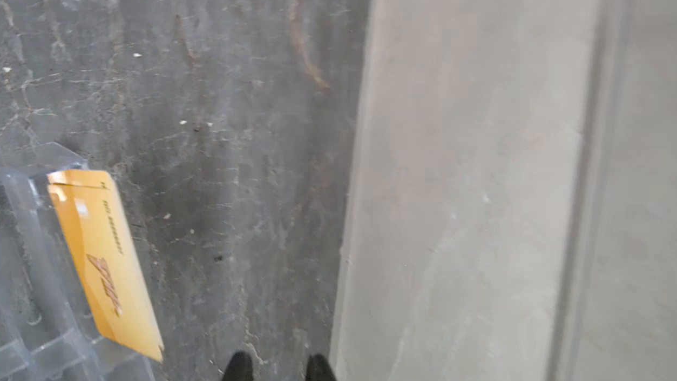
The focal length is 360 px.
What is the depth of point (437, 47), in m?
0.385
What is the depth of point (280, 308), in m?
0.382
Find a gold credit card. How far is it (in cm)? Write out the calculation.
Position in the image: (82, 191)
Endpoints: (75, 169), (138, 351)
Size in pixels = √((138 - 75)² + (351 - 169)²) = 193 px
True size ≈ 8.9 cm
Distance = focal length · true size / size in pixels = 360 · 8.9 / 193 = 16.6 cm
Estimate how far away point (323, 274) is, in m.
0.419
